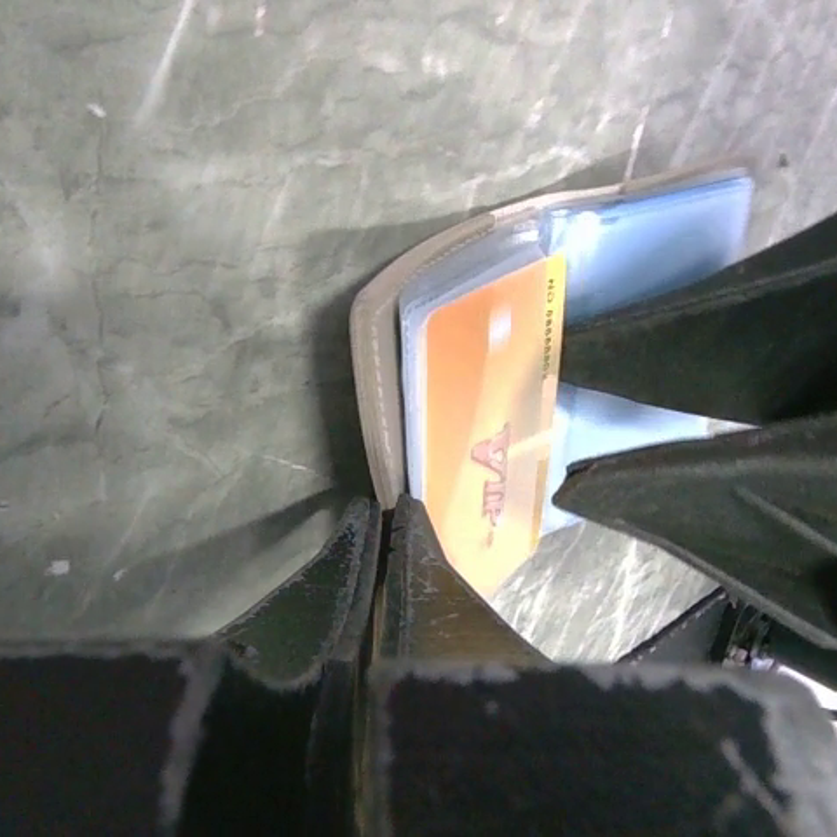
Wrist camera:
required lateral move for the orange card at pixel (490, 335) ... Right
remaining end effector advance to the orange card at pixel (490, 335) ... 32 millimeters
